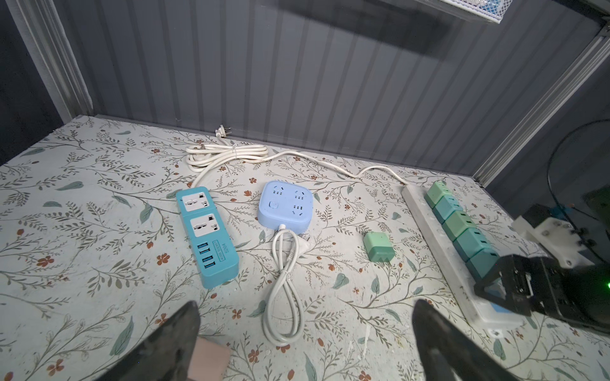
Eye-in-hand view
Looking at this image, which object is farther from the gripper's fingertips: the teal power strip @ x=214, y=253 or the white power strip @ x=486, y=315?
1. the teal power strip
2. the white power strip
2.
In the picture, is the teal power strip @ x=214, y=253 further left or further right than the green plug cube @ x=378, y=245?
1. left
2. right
1.
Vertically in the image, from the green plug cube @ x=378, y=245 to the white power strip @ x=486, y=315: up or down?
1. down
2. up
1.
